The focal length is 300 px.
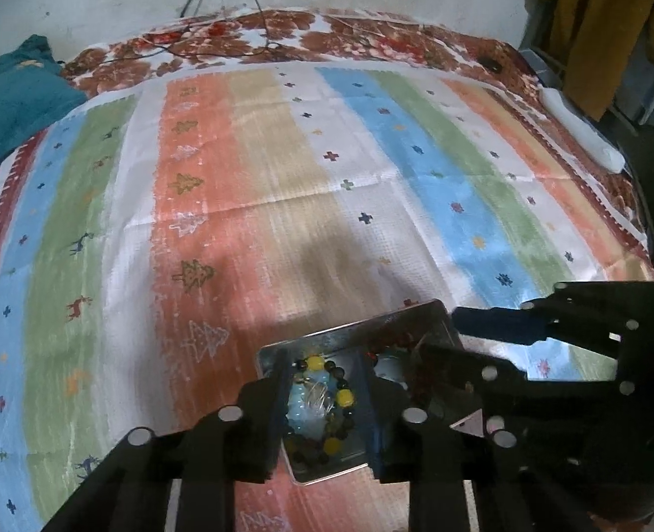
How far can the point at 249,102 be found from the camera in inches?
17.60

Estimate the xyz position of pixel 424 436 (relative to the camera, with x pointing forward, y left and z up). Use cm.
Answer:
(6.9, -2.6, -4.5)

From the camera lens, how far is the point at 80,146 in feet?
1.181

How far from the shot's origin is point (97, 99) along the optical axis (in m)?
0.439

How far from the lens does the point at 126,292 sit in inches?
9.65

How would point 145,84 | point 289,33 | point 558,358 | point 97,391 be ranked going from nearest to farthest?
point 97,391 → point 558,358 → point 145,84 → point 289,33

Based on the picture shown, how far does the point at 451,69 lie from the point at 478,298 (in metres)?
0.804

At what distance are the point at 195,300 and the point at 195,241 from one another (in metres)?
0.068

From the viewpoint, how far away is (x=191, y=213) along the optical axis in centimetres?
30.8

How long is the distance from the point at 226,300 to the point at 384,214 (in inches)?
7.89

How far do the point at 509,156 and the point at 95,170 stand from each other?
0.721 meters

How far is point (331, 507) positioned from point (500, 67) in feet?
4.114

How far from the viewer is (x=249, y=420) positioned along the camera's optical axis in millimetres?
77

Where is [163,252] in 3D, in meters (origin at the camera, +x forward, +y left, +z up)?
(0.274, 0.165, 0.015)

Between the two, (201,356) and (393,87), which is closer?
(201,356)

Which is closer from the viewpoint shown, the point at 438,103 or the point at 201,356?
the point at 201,356

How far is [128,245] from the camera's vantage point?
0.273 metres

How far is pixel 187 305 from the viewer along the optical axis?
0.248 m

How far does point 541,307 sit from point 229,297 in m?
0.241

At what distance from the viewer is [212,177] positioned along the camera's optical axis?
0.344 m

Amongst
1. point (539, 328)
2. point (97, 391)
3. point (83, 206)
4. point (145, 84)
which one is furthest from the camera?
point (145, 84)

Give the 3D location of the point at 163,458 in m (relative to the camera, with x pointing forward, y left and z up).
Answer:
(0.062, 0.045, -0.052)

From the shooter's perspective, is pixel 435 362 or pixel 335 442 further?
pixel 335 442
